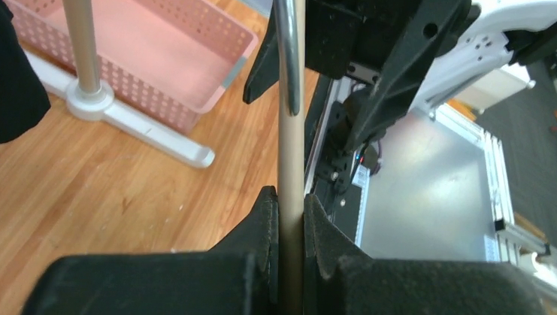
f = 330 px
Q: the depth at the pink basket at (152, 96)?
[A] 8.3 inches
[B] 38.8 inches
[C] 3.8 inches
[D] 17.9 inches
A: [D]
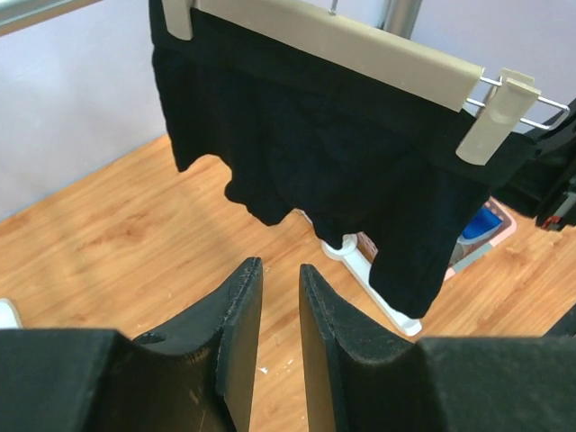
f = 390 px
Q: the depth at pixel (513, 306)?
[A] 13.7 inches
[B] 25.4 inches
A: [B]
